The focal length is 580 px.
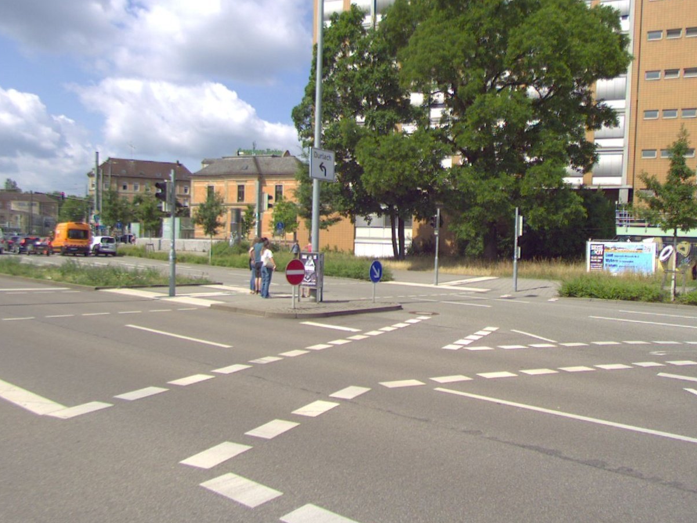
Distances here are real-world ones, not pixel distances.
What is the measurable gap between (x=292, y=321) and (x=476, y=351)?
4.31m

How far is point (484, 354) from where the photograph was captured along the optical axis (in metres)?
8.43

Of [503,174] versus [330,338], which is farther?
[503,174]

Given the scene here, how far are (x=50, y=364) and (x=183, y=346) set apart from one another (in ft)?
5.78

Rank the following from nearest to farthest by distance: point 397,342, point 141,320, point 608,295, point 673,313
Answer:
point 397,342
point 141,320
point 673,313
point 608,295

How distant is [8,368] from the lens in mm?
6551

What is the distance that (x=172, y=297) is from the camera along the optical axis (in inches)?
619

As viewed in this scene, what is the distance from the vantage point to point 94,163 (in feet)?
218

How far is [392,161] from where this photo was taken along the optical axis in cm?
3197

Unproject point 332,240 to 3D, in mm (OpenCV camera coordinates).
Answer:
(-1384, -1960, 54388)

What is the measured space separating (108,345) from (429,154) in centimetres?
2683

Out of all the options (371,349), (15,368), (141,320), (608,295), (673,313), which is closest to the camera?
(15,368)

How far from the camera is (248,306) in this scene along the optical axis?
13.2m

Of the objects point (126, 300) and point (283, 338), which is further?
point (126, 300)

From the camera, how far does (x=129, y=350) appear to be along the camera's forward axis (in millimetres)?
7742

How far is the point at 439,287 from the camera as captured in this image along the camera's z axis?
25.3m

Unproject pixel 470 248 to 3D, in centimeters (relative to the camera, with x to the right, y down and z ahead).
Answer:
(961, -99, 4470)

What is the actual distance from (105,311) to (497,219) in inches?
1201

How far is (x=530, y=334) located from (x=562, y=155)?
25.4 meters

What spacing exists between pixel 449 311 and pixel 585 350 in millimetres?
5319

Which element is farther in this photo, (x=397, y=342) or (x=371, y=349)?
(x=397, y=342)

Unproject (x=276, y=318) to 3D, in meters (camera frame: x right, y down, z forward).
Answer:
(-1.48, 1.14, 12.12)

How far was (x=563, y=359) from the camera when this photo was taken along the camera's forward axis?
8194 millimetres
